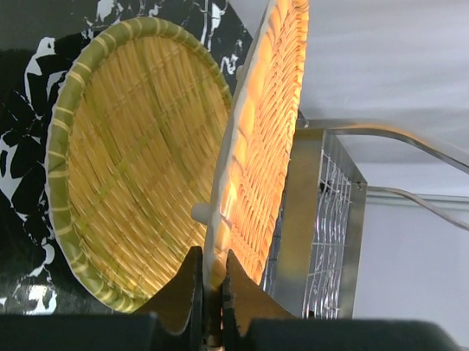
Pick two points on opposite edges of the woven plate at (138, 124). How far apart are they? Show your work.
Actual size ~ 15.2 cm
Edge pixels: (103, 302), (158, 19)
Apparent size = sqrt((158 - 103)**2 + (302 - 19)**2) = 288 px
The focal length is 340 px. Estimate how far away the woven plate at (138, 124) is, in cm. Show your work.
Depth = focal length * actual size / apparent size = 340 * 15.2 / 288 = 17.9 cm
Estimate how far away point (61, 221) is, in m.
0.147
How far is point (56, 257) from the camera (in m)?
0.172
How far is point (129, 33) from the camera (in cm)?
16.0
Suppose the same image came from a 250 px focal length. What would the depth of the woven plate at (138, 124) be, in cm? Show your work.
Depth = focal length * actual size / apparent size = 250 * 15.2 / 288 = 13.2 cm
